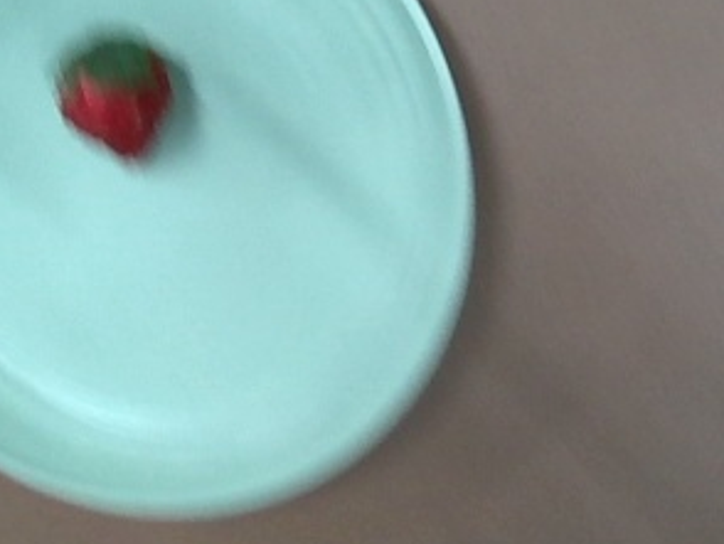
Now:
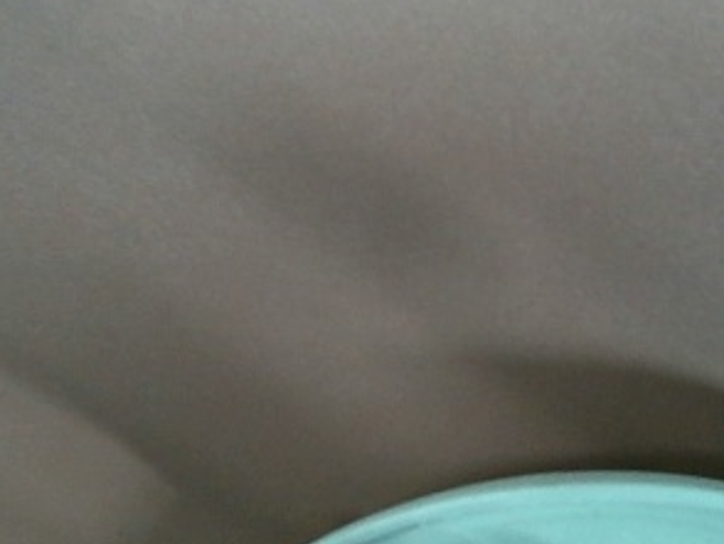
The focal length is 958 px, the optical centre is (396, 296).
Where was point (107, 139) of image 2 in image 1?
out of view
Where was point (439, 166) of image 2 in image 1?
out of view
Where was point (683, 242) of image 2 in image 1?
out of view
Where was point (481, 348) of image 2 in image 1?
out of view
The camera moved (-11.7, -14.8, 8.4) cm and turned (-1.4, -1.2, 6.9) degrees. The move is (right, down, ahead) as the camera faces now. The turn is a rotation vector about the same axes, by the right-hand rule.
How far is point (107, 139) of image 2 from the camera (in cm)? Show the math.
Match in image 1: out of view, so can't triangulate
Estimated depth ≈ 17.0 cm
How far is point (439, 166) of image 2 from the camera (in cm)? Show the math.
Match in image 1: out of view, so can't triangulate
Estimated depth ≈ 16.4 cm
